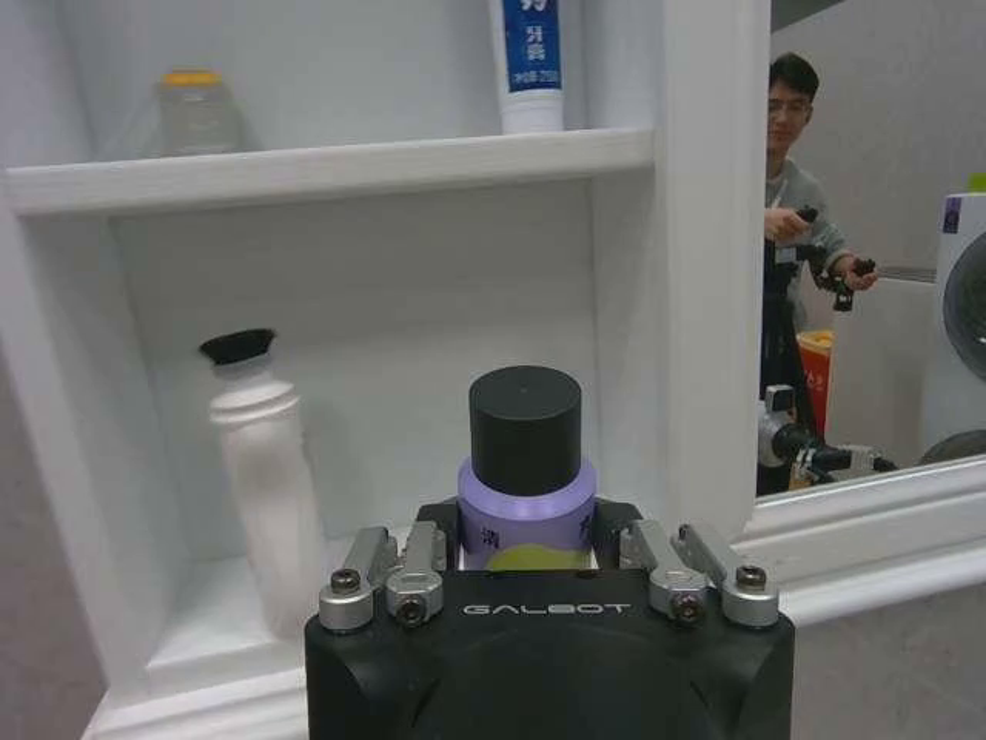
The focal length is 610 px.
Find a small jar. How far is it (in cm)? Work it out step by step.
Pixel: (196, 111)
Edges: (158, 114), (238, 110)
Apparent span = sqrt((238 - 158)**2 + (114 - 110)**2) = 80 px
True span ~ 3.7 cm
Distance from the camera = focal length * true span / apparent span = 610 * 3.7 / 80 = 28.2 cm
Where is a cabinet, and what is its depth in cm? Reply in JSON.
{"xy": [324, 167], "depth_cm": 26.1}
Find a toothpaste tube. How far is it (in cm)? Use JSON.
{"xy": [529, 62], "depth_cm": 29.0}
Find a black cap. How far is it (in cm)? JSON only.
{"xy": [526, 480], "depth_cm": 18.5}
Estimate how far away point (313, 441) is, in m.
0.362
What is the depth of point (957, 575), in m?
0.343
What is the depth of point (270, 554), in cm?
27.6
